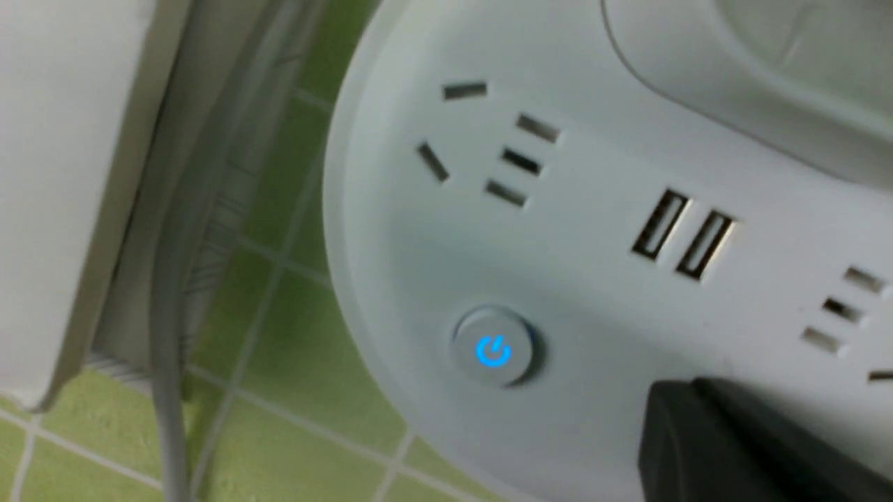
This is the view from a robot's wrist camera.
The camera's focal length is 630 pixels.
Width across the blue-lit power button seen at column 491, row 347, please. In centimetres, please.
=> 1.5
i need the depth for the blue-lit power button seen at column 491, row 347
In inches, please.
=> 4.7
